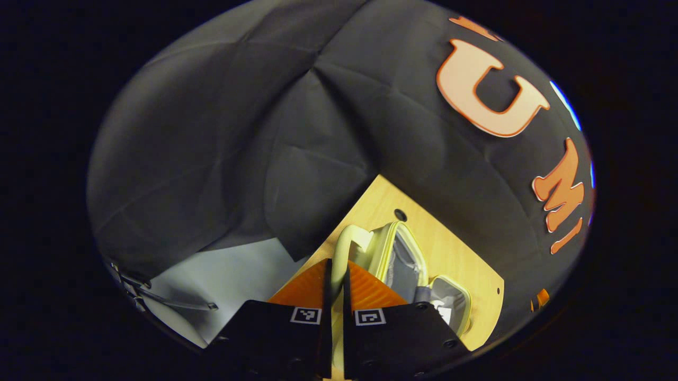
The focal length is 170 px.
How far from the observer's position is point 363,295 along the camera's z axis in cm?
8.6

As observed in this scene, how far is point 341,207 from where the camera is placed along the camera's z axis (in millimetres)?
807

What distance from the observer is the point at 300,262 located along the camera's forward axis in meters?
0.98

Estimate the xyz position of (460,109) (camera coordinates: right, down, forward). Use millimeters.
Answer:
(347, -274, 330)

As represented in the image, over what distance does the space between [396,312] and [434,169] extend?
556mm

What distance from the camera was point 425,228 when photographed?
0.57 metres

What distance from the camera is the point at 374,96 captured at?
17.23 inches

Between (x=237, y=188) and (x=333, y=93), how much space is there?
0.56 m

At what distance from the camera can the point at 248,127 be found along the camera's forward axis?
1.489 feet

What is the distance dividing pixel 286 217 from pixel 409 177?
62.8 centimetres

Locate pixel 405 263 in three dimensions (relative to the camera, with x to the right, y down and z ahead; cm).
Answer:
(14.0, 16.6, 30.8)

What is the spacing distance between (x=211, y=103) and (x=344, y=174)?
584mm

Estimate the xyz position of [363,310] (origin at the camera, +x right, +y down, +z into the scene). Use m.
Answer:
(0.012, 0.067, 0.066)

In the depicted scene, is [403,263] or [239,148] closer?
[403,263]

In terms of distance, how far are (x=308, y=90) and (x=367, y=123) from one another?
0.25 metres

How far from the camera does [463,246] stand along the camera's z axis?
23.59 inches

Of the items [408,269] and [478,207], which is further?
[478,207]

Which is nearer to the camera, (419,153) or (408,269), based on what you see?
(408,269)

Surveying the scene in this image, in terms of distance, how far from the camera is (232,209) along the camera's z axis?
0.68 metres

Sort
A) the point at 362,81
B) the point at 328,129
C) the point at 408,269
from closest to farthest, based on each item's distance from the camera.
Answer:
the point at 408,269 → the point at 362,81 → the point at 328,129

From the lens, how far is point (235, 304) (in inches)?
23.47

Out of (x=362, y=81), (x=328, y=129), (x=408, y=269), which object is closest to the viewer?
(x=408, y=269)

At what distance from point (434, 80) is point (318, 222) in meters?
0.85
